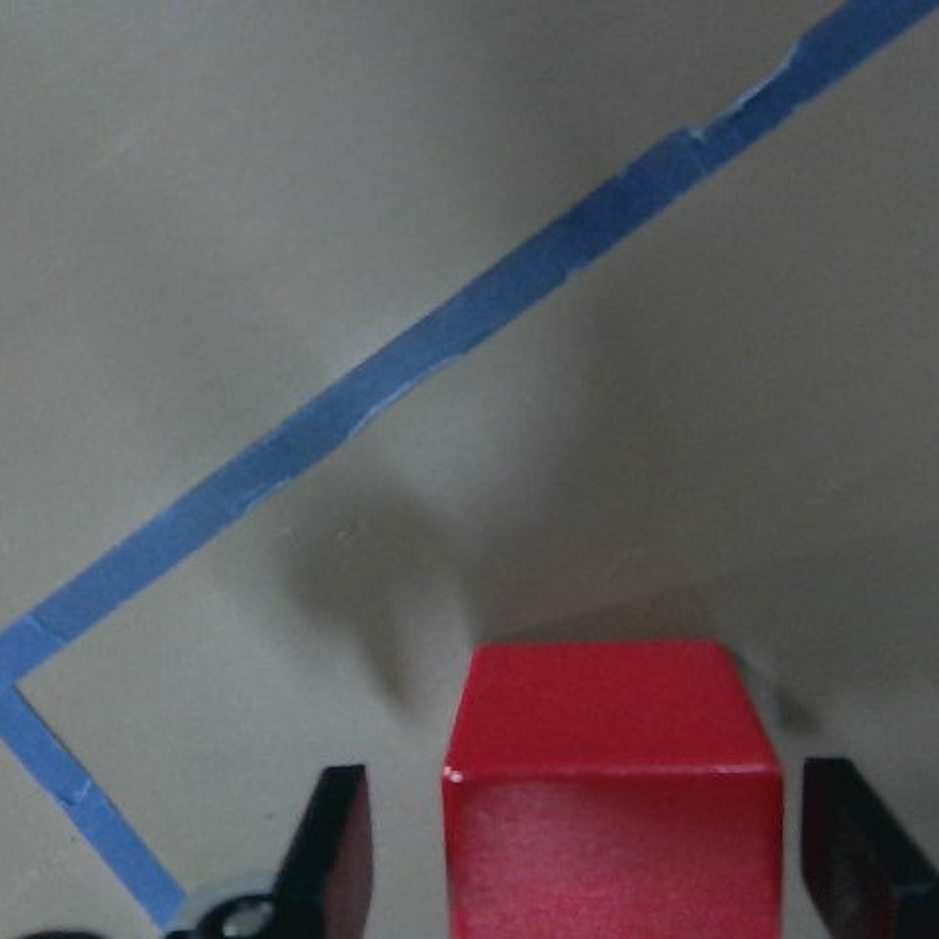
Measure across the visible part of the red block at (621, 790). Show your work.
True size ~ 4.9 cm
Edge pixels: (443, 790), (781, 790)
Size in the image = 781 - 443 = 338 px
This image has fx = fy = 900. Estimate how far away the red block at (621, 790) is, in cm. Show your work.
Distance = focal length * true size / size in the image = 900 * 4.9 / 338 = 13.0 cm
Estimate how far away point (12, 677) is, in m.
0.184
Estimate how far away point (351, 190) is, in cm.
16.4
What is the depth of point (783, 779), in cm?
13.0
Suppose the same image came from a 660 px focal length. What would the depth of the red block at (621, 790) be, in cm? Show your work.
Distance = focal length * true size / size in the image = 660 * 4.9 / 338 = 9.6 cm
